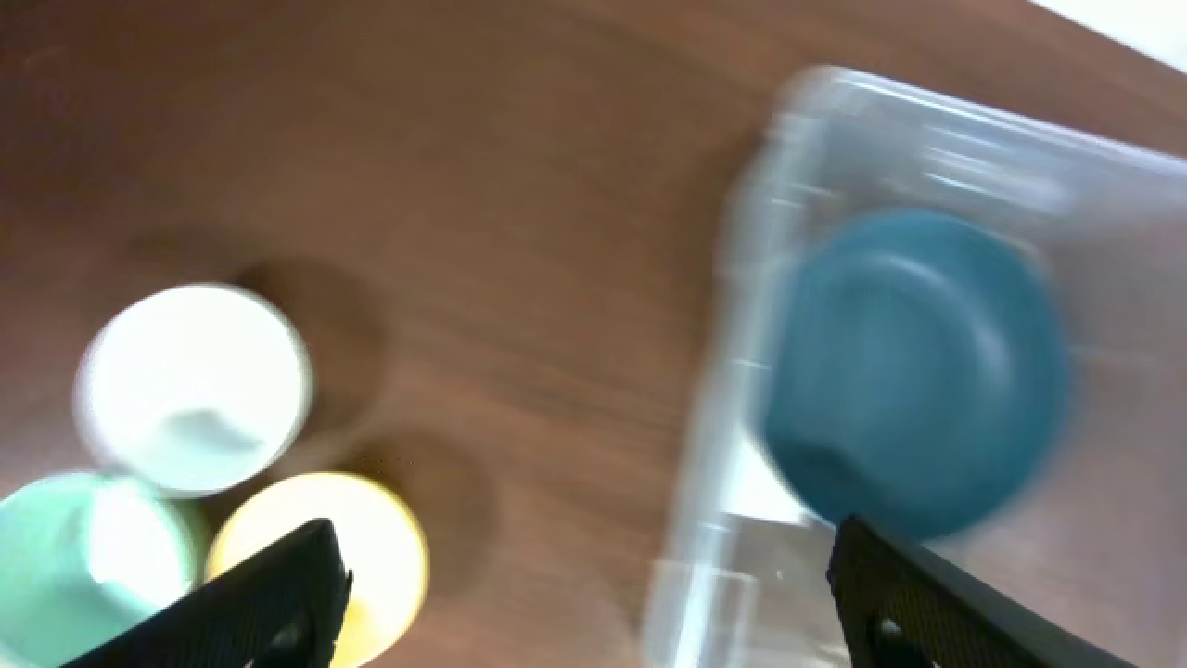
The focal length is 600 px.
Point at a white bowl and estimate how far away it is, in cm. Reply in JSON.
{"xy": [195, 373], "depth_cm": 39.2}
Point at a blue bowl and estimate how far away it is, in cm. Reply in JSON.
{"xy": [920, 373], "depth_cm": 41.6}
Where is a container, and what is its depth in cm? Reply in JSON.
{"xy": [880, 145], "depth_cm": 34.7}
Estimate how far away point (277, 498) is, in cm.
36.6
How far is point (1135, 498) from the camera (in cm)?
46.0
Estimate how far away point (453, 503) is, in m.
0.411
